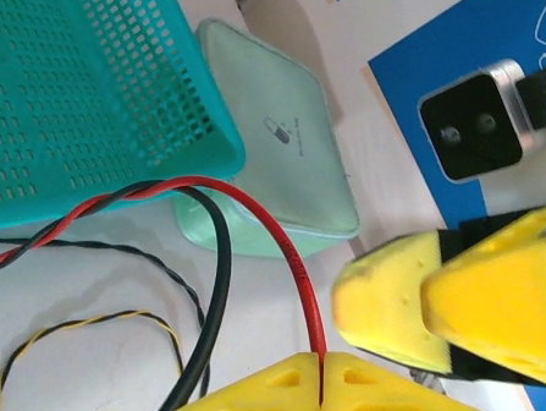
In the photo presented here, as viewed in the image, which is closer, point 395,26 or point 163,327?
point 163,327

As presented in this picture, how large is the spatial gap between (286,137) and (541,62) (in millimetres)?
366

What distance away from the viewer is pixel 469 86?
0.621 ft

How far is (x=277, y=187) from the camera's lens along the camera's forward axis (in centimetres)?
50.8

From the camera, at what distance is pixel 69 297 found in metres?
0.394

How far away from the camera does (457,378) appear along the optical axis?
0.189m

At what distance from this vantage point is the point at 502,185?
0.653ft

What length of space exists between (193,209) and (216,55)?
16.9 cm

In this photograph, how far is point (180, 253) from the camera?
0.491m

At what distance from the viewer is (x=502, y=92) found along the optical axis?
0.595ft

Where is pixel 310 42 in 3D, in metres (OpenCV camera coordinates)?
(0.065, -0.274, 0.802)

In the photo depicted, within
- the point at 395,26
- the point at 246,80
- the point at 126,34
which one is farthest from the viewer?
the point at 395,26

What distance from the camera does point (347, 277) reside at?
0.554 ft

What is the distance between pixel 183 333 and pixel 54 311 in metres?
0.119

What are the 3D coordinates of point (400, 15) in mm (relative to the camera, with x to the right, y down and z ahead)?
(193, -288, 709)

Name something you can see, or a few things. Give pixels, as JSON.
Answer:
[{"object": "red cable", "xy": [286, 244]}, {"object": "black cable", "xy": [219, 274]}]

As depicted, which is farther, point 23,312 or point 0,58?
point 0,58

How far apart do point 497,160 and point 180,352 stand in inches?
13.57
